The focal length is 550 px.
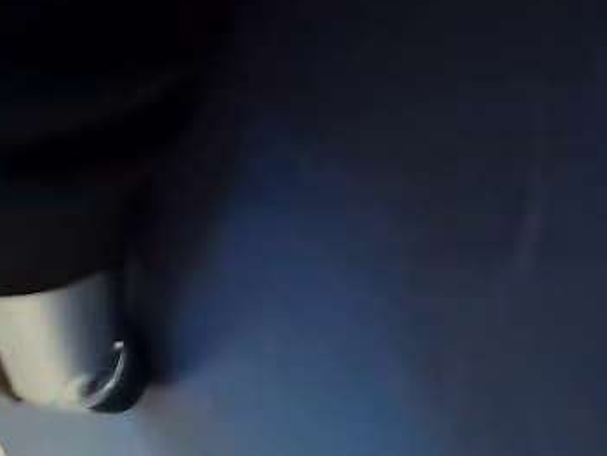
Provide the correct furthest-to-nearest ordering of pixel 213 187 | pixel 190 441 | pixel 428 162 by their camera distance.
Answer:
1. pixel 190 441
2. pixel 213 187
3. pixel 428 162

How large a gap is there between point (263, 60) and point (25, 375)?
0.231ft

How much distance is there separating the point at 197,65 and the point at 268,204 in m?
0.018

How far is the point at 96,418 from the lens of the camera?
12.1cm

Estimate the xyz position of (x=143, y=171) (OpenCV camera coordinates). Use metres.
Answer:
(-0.021, -0.007, 0.075)

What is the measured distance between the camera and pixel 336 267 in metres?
0.065

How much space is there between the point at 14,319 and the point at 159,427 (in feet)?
0.120

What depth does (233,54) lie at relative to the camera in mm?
66

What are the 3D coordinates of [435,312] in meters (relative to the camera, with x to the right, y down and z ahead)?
(0.014, 0.009, 0.057)

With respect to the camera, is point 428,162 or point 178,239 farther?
point 178,239

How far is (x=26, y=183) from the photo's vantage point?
0.221ft

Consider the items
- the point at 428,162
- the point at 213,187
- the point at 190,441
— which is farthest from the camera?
the point at 190,441

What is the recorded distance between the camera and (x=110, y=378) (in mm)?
100

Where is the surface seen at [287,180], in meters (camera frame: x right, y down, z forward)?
(-0.002, -0.005, 0.066)

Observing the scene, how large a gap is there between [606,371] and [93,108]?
0.059 meters

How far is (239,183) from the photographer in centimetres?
7.1

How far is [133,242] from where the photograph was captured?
90 millimetres

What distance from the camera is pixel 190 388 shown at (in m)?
0.096

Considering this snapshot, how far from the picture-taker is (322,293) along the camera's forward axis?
0.221 ft

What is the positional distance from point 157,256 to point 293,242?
0.097 ft
